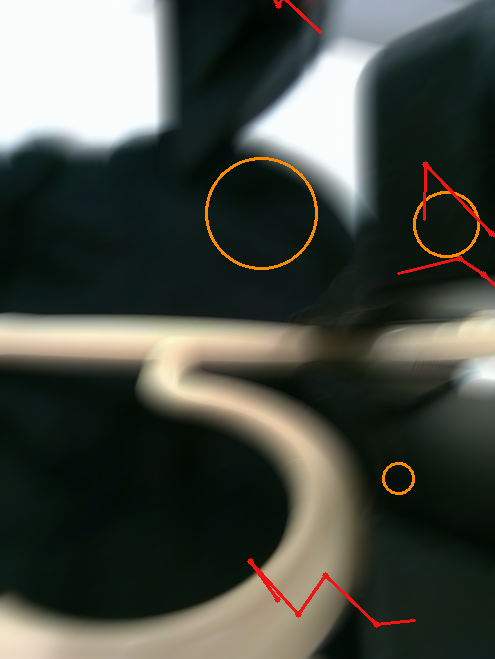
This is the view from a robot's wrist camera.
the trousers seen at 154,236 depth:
0.259 meters
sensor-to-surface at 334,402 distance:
0.096 meters
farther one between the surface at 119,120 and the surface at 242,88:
The surface at 119,120
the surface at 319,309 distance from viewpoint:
0.107 meters
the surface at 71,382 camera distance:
0.177 meters
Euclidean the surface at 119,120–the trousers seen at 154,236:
0.150 meters
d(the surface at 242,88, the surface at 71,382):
0.154 meters
